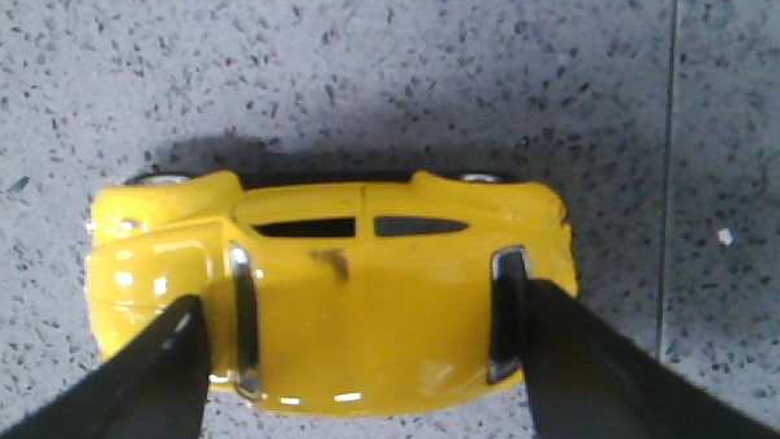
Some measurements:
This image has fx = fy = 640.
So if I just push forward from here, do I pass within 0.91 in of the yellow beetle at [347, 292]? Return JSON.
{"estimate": true}

